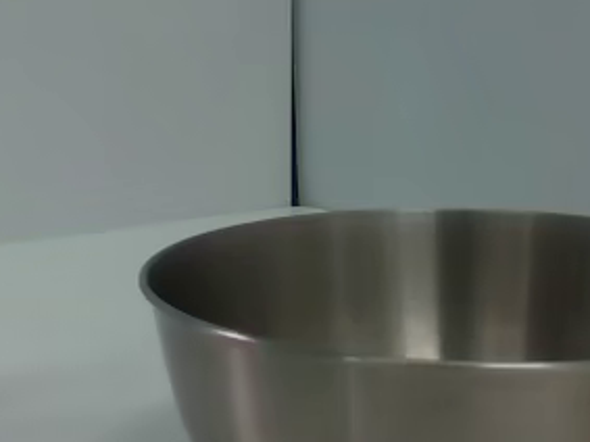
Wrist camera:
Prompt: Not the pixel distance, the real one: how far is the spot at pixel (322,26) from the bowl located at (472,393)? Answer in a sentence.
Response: It comes to 71.1 centimetres.

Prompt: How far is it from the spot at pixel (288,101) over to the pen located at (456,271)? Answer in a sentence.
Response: No pen in view, so I can't say.

